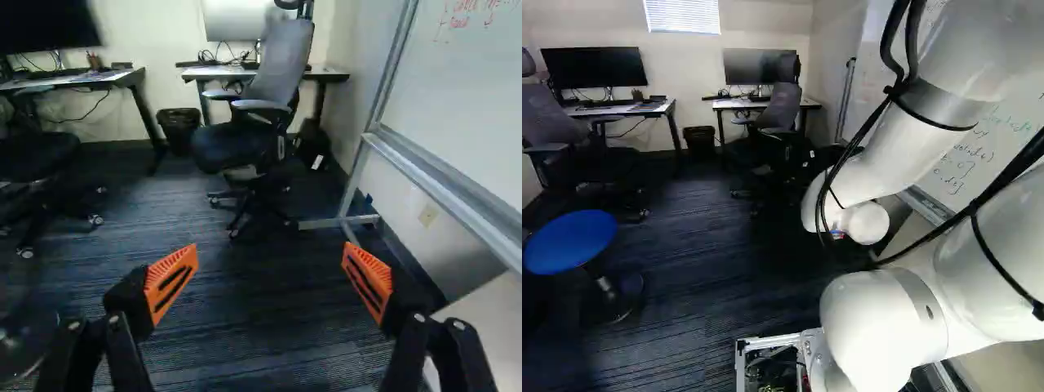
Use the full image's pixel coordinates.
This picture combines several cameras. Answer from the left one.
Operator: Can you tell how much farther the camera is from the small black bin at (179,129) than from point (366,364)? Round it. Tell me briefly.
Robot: About 104 cm.
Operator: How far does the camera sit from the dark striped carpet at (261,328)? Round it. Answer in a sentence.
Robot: I'd estimate 84 cm.
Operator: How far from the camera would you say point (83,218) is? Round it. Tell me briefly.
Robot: About 127 cm from the camera.
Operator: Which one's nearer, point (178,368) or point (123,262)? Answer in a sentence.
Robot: That's point (178,368).
